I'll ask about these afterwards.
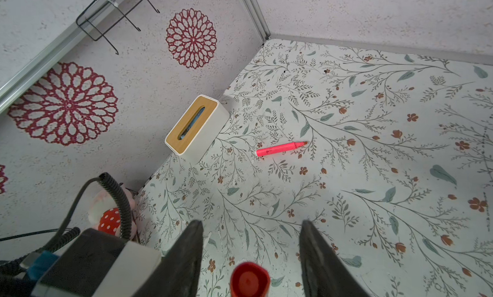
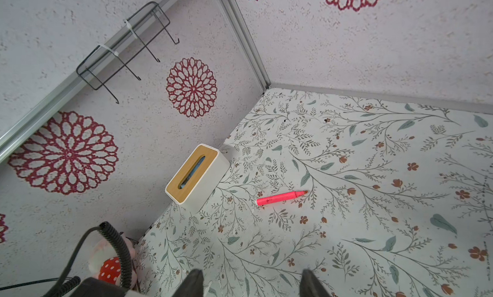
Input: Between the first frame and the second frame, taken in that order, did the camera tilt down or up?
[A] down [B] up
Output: [B] up
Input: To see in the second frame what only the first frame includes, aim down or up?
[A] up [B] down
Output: [B] down
